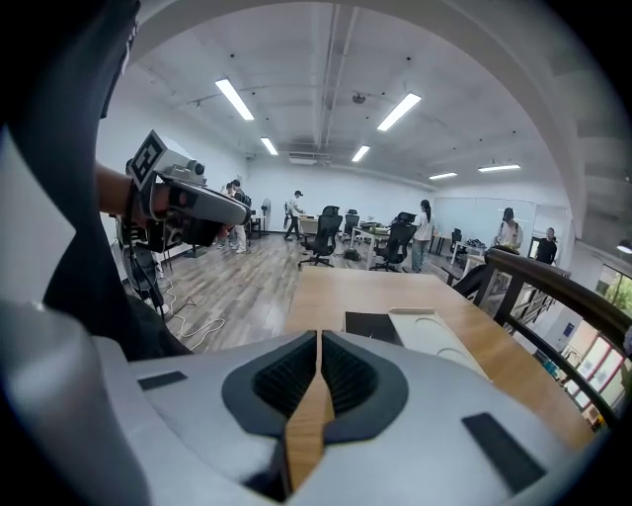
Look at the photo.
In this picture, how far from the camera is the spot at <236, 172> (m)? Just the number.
4.170

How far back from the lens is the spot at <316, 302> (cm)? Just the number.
49.4

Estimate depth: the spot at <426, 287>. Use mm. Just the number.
640

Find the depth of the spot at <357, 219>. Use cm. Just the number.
461.0

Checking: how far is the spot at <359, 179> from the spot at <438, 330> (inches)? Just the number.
222.9

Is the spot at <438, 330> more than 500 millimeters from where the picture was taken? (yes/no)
no

